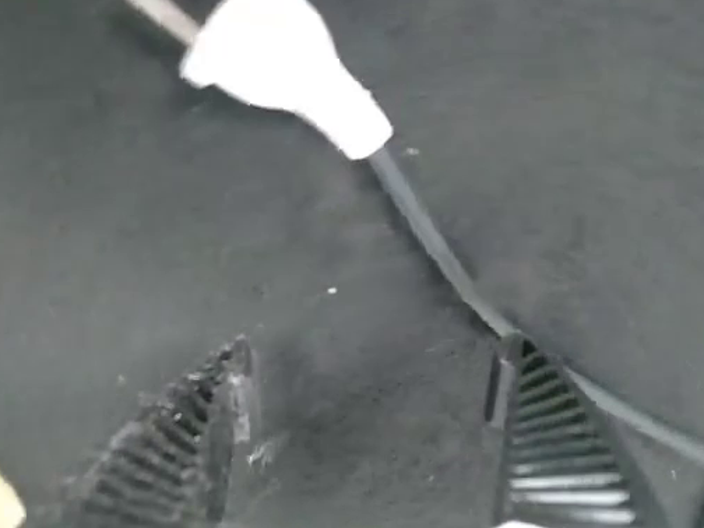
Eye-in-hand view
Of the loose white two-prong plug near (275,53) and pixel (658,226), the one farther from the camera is pixel (658,226).
